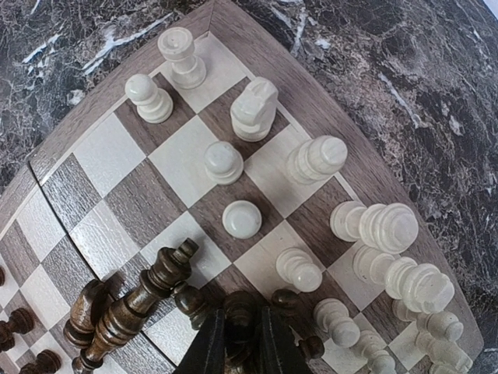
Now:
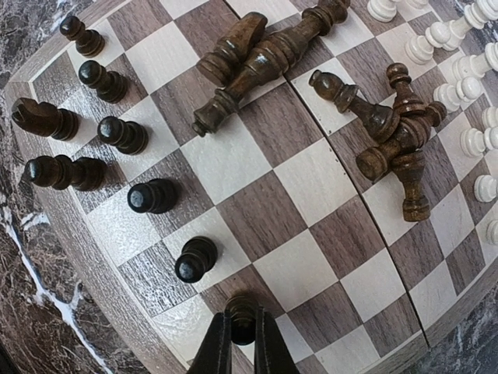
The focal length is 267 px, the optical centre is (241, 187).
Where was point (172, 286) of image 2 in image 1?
out of view
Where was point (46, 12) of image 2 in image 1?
out of view
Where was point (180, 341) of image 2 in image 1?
out of view
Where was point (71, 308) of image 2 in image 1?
out of view
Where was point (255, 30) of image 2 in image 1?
[89, 309]
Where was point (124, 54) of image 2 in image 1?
[18, 289]
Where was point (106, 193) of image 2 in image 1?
out of view
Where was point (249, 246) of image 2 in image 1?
out of view
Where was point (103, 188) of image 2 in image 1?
out of view
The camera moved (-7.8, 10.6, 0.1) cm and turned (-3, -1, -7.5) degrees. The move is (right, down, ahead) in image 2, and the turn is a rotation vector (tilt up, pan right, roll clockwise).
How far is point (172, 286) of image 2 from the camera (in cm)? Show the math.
In image 1: out of view, so can't triangulate
Depth ≈ 11.8 cm
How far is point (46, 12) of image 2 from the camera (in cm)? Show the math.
In image 1: out of view, so can't triangulate
Depth ≈ 14.4 cm
